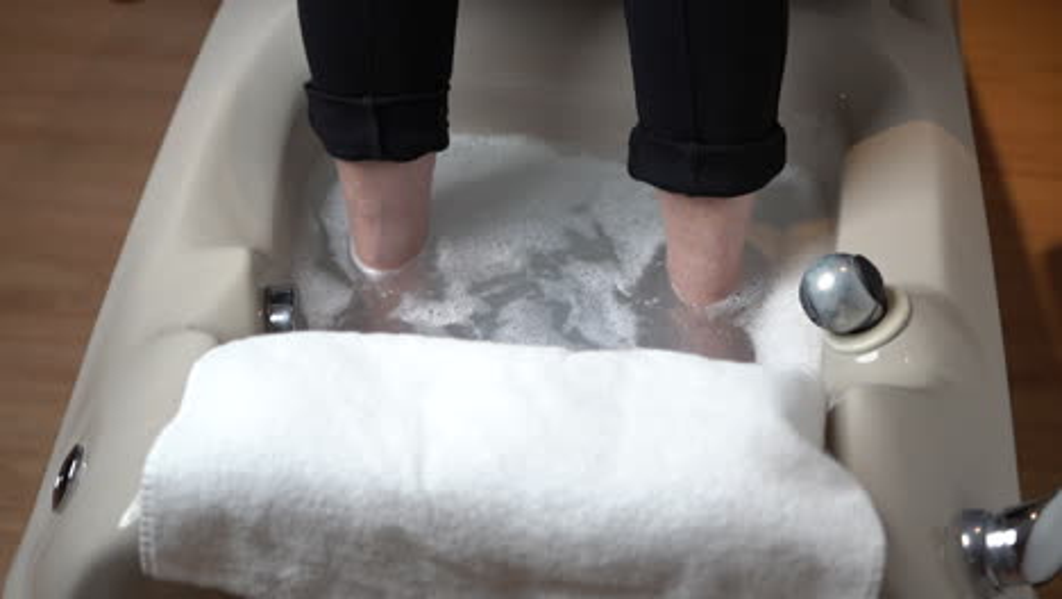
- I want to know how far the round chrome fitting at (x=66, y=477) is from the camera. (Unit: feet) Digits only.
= 5.4
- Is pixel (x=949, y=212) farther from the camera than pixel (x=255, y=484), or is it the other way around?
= pixel (x=949, y=212)
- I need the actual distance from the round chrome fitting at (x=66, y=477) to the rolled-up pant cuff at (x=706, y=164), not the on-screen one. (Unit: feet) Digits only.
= 1.9
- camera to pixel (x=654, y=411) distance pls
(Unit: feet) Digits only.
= 5.1
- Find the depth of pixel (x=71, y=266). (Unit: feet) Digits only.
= 7.4
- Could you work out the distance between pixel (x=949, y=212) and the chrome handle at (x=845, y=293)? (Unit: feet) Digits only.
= 0.7
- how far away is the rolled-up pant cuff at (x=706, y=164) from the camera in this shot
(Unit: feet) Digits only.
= 5.5
